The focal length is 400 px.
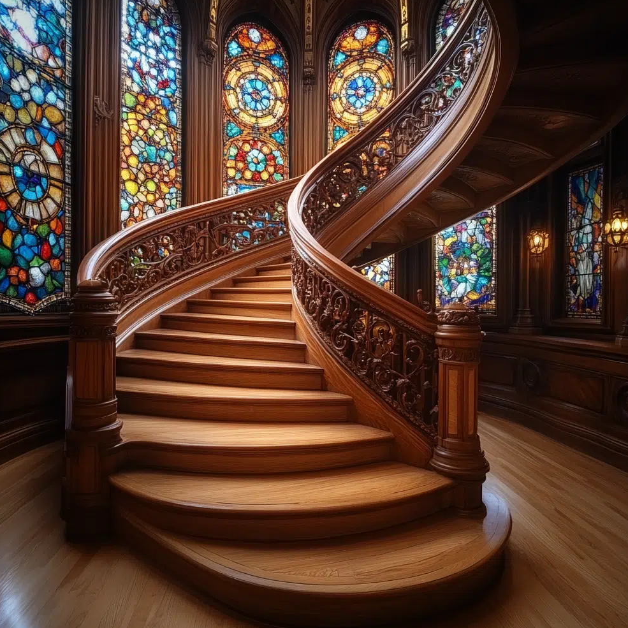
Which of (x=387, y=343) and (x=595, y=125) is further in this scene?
(x=595, y=125)

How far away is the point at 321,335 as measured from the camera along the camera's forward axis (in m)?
2.75

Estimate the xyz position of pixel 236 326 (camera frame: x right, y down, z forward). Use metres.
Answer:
(-0.64, 0.10, 3.26)

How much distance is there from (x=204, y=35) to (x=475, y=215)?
462 centimetres

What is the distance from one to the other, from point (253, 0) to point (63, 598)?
25.5 feet

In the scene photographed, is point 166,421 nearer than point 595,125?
Yes

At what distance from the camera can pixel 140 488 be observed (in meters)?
1.93

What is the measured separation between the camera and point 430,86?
3.78m

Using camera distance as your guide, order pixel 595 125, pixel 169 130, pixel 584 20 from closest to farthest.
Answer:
pixel 584 20, pixel 595 125, pixel 169 130

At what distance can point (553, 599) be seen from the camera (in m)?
1.75

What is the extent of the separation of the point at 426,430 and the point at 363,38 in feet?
22.7

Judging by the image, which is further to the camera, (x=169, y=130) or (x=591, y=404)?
(x=169, y=130)

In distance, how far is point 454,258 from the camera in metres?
5.86

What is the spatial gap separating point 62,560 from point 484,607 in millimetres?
1927

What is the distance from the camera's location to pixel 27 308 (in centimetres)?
343

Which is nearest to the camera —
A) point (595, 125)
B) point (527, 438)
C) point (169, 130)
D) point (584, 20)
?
point (584, 20)

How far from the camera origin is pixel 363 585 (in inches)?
59.9

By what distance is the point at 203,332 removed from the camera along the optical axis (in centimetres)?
340

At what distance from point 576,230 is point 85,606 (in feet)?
17.3

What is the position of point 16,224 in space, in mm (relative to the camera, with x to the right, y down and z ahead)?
(-2536, -761, 3362)

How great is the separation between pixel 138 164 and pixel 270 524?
470 cm

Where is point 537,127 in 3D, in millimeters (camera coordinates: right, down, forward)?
(1944, -1623, 3488)

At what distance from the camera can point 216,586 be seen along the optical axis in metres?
1.62
